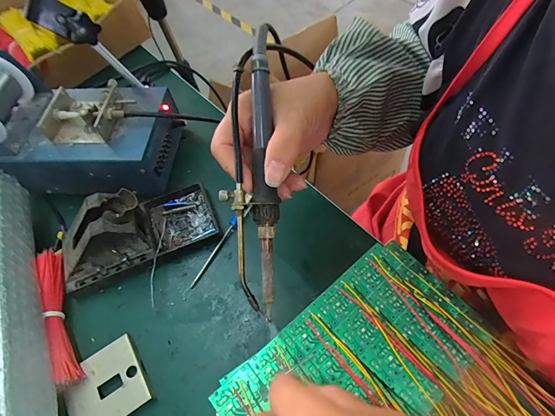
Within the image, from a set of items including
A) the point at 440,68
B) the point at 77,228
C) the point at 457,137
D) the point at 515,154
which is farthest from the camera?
the point at 77,228

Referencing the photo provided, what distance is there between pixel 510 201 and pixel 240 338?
0.239 metres

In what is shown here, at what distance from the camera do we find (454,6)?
27.2 centimetres

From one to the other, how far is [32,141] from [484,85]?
434 millimetres

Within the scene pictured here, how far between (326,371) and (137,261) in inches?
8.62

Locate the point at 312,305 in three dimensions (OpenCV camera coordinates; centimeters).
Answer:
(2.7, 7.5, 26.7)

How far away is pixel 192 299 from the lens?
0.339 metres

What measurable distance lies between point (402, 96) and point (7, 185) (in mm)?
413

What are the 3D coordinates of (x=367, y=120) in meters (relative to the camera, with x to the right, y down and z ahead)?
(0.081, -0.079, 0.311)

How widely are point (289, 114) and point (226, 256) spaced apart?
0.176 metres

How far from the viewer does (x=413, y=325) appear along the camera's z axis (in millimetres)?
252

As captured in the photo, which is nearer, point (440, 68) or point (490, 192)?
point (490, 192)

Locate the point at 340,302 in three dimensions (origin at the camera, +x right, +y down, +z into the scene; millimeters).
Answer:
(49, 73, 266)

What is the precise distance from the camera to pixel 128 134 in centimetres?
37.1

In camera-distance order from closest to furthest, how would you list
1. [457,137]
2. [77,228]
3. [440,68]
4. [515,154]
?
[515,154], [457,137], [440,68], [77,228]

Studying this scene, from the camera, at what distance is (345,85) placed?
0.279 meters

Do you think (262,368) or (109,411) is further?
(109,411)

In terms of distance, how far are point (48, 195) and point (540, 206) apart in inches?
19.06

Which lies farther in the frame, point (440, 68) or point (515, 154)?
point (440, 68)

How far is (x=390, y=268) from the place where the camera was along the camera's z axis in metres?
0.276

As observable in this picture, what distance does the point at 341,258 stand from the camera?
34.6 centimetres

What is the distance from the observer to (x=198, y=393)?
0.295 m

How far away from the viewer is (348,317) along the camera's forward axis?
26.0 centimetres
